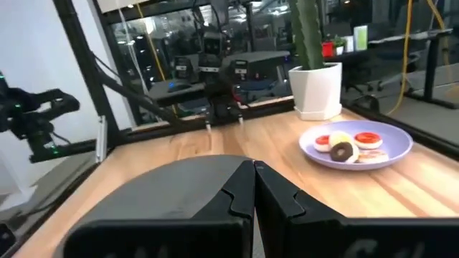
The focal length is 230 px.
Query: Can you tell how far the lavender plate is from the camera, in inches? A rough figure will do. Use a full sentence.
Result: The z-distance from the camera to the lavender plate is 17 inches.
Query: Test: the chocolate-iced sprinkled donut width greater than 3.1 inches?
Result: No.
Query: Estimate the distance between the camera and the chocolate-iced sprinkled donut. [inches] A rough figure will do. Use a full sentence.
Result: The range from the camera to the chocolate-iced sprinkled donut is 16 inches.
